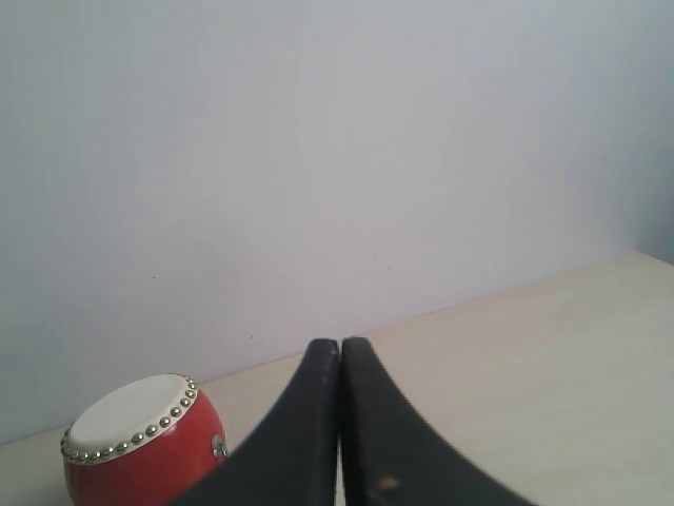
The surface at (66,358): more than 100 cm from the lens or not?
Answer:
No.
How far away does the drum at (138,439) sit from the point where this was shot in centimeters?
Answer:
42.3 cm.
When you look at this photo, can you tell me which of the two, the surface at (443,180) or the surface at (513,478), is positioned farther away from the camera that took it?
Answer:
The surface at (443,180).
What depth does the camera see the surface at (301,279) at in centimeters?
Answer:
65.5 cm.
